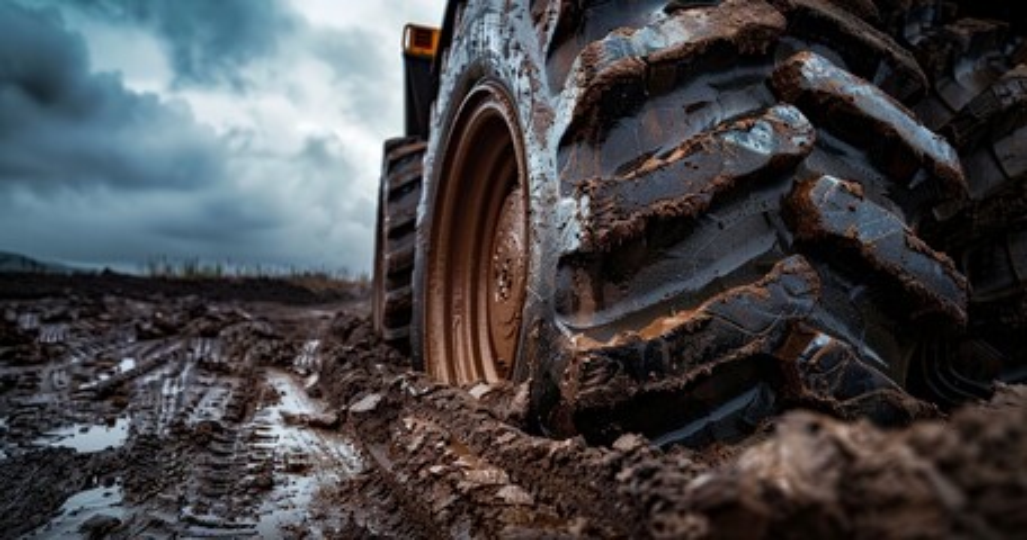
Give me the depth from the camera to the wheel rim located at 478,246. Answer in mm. That's 2317 mm.
